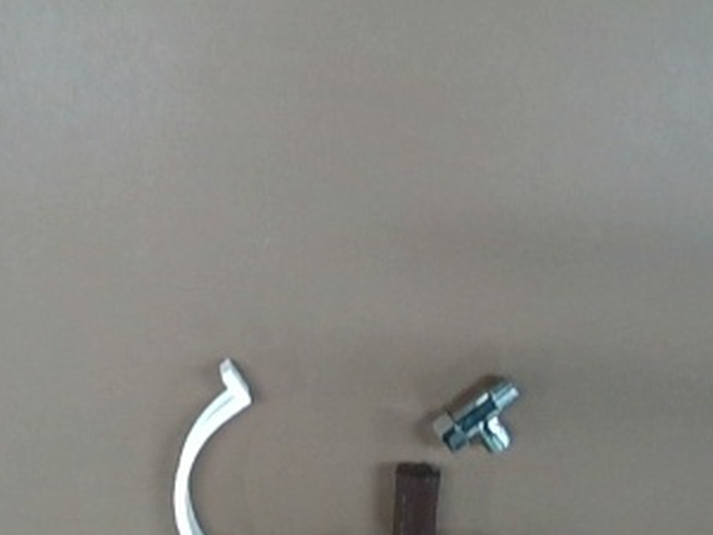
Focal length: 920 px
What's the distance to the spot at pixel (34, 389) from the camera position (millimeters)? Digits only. 586
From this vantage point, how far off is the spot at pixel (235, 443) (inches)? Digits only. 23.8
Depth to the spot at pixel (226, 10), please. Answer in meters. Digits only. 0.563
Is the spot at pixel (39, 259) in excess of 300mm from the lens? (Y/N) Y
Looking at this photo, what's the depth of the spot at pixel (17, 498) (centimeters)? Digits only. 59.6
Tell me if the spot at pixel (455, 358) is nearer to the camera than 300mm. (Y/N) N
